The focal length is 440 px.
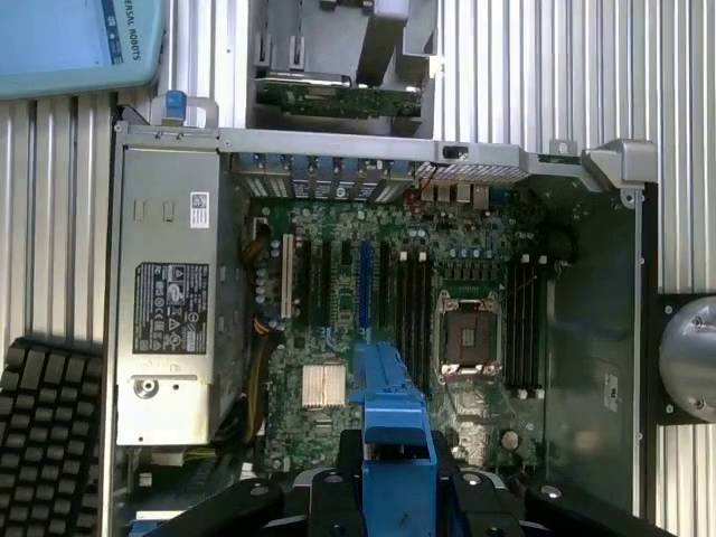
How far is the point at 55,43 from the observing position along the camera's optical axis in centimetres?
43.5

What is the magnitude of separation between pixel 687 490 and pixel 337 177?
22.25 inches

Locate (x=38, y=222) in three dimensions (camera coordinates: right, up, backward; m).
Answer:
(-0.337, 0.055, -0.461)

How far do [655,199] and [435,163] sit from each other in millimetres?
178

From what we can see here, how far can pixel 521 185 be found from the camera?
1.445 feet

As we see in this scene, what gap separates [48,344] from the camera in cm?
44.9

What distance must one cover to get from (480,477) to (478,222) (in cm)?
40.4

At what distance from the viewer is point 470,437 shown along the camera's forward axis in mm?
484

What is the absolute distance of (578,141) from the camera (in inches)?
20.63

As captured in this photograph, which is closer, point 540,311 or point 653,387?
point 653,387

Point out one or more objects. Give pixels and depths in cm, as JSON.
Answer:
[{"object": "disk", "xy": [392, 408], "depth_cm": 13.1}, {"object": "black keyboard", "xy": [45, 437], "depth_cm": 42.6}, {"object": "motherboard", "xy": [448, 281], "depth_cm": 48.3}]

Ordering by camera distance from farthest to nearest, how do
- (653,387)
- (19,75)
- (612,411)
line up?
1. (19,75)
2. (612,411)
3. (653,387)

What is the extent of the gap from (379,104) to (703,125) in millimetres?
424

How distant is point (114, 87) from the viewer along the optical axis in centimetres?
44.1

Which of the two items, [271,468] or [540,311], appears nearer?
[271,468]

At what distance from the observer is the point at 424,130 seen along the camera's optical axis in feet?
1.630

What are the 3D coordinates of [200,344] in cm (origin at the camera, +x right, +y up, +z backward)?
(-11.1, -5.0, -31.1)

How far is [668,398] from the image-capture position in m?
0.529
